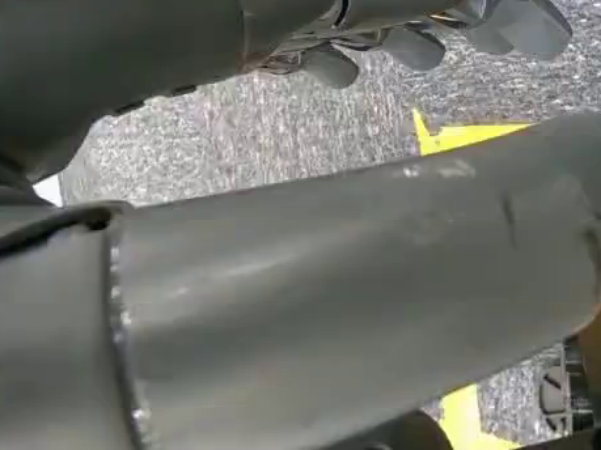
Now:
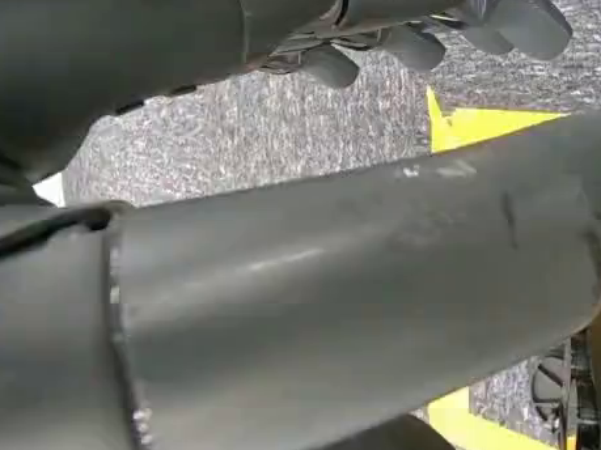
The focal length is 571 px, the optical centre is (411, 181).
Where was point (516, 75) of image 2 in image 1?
[497, 90]
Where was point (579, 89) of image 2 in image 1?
[559, 98]
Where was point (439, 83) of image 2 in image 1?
[424, 104]
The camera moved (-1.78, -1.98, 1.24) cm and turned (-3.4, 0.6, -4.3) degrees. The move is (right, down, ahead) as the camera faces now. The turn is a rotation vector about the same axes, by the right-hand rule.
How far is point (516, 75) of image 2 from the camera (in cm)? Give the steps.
In image 1: (497, 90)
Lens distortion: small
Without the rotation = (497, 90) rotated by (3.4, -0.6, 4.3) degrees = (500, 62)
Parallax in x = 500 - 516 = -16 px
Pixels from centre = 500 - 411 = 89 px
Depth = (focal length * move right - pixels from centre * move ahead) / parallax = (571 * (-1.78) - 89 * 1.24) / (-16) = (-1016.38 - 110.36) / (-16) = -1126.74 / (-16) = 70.4 cm
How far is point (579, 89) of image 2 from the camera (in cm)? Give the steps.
In image 1: (559, 98)
Lens distortion: small
Without the rotation = (559, 98) rotated by (3.4, -0.6, 4.3) degrees = (561, 75)
Parallax in x = 561 - 579 = -18 px
Pixels from centre = 561 - 411 = 150 px
Depth = (focal length * move right - pixels from centre * move ahead) / parallax = (571 * (-1.78) - 150 * 1.24) / (-18) = (-1016.38 - 186) / (-18) = -1202.38 / (-18) = 66.8 cm
